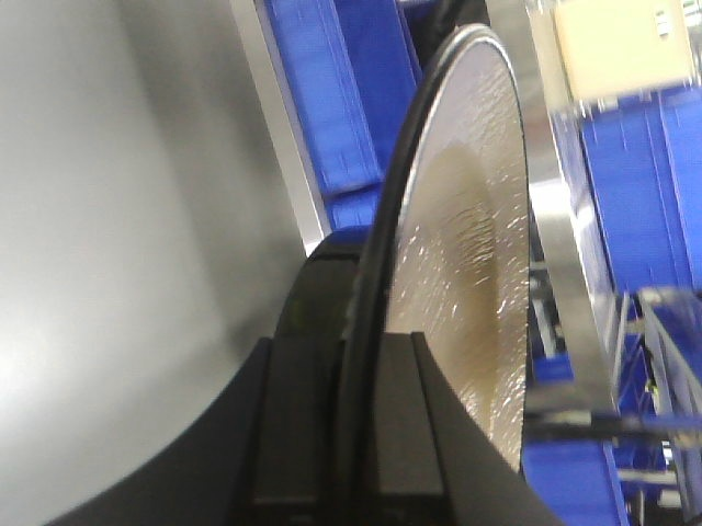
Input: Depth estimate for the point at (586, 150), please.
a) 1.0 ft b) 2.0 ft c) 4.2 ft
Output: c
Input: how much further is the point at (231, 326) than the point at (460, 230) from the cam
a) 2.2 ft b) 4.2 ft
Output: b
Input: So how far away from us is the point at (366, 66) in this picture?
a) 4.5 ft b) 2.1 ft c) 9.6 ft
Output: a
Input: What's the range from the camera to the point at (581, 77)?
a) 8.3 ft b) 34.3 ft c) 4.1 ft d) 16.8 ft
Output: c
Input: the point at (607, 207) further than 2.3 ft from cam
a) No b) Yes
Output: b
